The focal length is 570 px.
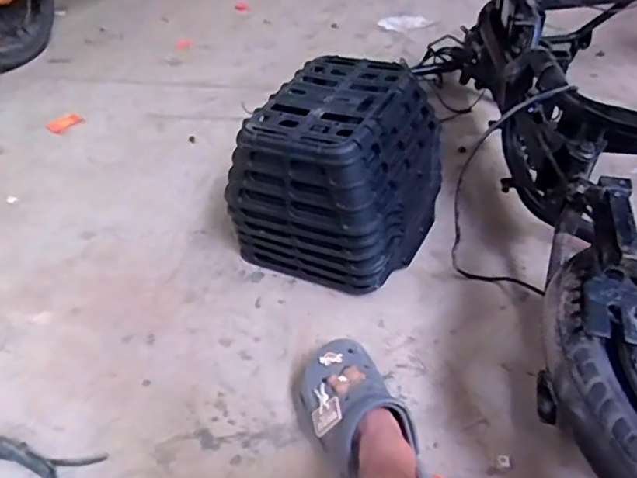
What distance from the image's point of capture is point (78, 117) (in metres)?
1.356

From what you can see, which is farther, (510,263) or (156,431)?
(510,263)

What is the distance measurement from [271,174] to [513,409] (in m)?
0.447

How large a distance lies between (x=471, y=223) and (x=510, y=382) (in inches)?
12.31

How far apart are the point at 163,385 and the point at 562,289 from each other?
0.530 meters

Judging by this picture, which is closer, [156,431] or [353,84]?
[156,431]

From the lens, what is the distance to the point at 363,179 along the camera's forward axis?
777 millimetres

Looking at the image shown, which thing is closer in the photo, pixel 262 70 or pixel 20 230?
pixel 20 230

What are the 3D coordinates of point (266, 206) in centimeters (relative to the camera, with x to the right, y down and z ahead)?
(-7.7, -4.7, 84.3)

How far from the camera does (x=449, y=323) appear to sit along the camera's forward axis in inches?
33.15

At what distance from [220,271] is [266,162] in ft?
0.790

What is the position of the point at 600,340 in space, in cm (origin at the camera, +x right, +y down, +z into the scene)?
(26.9, 9.7, 54.9)

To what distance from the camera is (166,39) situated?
1581 millimetres

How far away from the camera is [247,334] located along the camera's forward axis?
850 mm

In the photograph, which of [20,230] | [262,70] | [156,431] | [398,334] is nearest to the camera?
[156,431]

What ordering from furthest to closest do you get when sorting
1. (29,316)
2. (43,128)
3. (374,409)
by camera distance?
(43,128) → (29,316) → (374,409)

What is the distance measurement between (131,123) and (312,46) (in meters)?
0.520

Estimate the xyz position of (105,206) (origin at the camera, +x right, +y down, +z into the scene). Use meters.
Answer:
(-0.401, -0.061, 1.080)

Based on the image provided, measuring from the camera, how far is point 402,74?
87.0 cm

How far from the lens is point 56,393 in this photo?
2.642ft

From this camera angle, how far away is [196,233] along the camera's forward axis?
1024 millimetres

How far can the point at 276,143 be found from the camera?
0.784 m

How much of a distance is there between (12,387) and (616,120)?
91.5 centimetres
